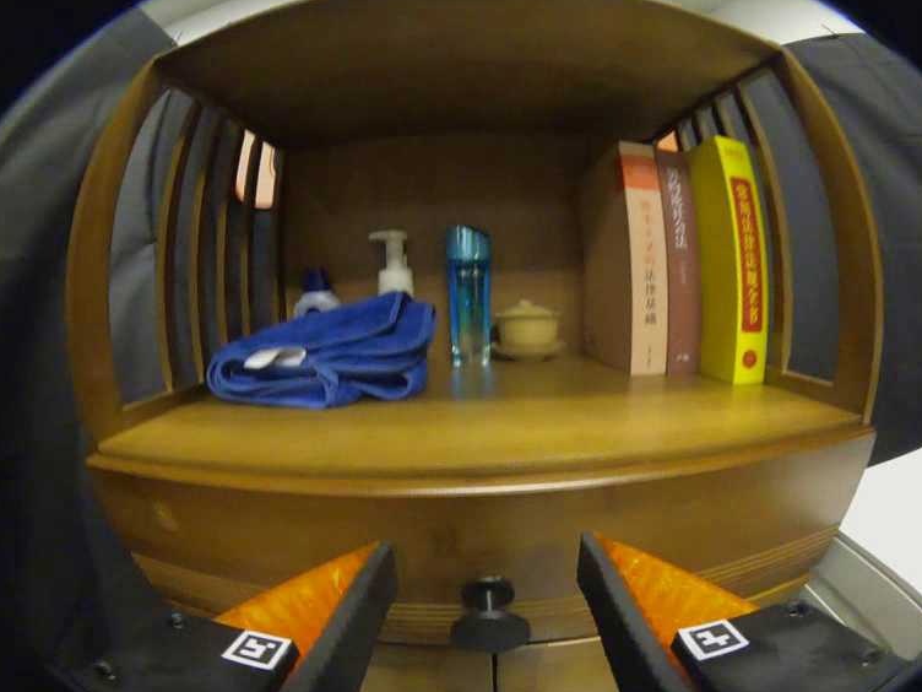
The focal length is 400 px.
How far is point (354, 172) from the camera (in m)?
0.481
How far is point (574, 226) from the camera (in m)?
0.509
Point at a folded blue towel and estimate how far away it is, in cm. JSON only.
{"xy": [325, 360], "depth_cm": 28.9}
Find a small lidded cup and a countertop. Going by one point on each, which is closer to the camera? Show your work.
Small lidded cup: at (527, 329), depth ≈ 45.7 cm
Countertop: at (478, 427), depth ≈ 24.1 cm
Compare the depths: 24.1 < 45.7
Closer: countertop
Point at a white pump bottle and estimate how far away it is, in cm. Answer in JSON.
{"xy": [392, 264], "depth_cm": 48.5}
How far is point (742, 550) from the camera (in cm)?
18.6
